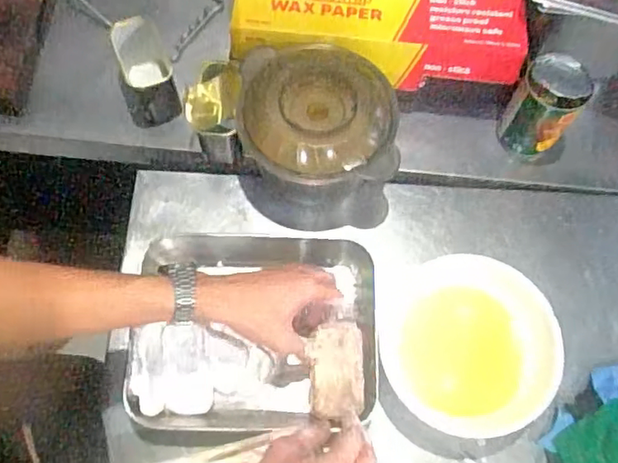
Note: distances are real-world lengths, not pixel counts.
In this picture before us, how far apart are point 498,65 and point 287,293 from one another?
14.97 inches

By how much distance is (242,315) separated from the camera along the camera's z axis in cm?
52.3

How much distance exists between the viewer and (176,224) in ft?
2.316

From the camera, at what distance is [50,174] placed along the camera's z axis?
78.6 centimetres

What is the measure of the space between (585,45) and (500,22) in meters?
0.098

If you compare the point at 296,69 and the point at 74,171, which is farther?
the point at 74,171

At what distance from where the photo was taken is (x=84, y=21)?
0.815 meters

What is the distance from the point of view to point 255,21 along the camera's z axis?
0.676 meters

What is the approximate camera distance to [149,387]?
59.7 cm

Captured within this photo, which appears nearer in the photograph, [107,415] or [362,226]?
[107,415]

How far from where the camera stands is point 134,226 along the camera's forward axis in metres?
0.705

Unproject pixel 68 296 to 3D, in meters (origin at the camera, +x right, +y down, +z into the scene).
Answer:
(-0.184, 0.050, 0.445)

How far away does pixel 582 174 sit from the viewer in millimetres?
716

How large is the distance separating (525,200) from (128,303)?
0.499 meters

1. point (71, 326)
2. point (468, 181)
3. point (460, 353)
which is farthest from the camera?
point (468, 181)

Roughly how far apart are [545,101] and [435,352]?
301mm

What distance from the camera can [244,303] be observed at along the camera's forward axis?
0.524m

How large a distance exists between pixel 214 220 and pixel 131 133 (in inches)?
6.76

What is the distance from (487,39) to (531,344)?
34.7cm

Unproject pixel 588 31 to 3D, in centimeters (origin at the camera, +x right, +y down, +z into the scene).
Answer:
(31.3, -22.4, 65.1)

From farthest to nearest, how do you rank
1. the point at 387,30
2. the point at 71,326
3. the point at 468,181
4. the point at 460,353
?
the point at 468,181 → the point at 387,30 → the point at 460,353 → the point at 71,326

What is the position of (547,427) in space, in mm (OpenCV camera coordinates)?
(253, 207, 616)

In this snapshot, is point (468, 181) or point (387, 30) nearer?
point (387, 30)
